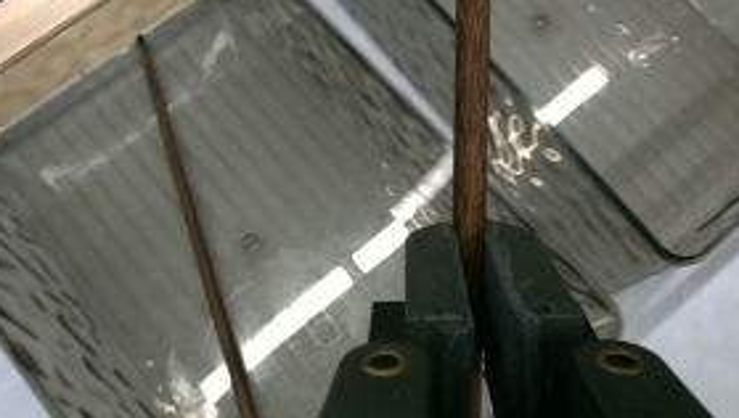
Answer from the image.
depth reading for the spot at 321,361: 25.1 centimetres
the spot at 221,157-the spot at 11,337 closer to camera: the spot at 11,337
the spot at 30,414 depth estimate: 25.6 centimetres
